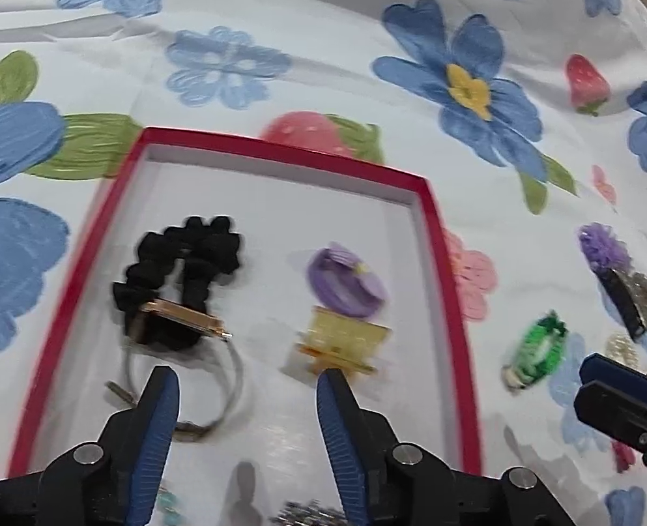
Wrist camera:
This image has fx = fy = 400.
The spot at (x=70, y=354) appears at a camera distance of 0.163m.
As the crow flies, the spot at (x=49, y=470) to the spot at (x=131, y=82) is 0.319m.
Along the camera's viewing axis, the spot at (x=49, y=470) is 0.059m out.
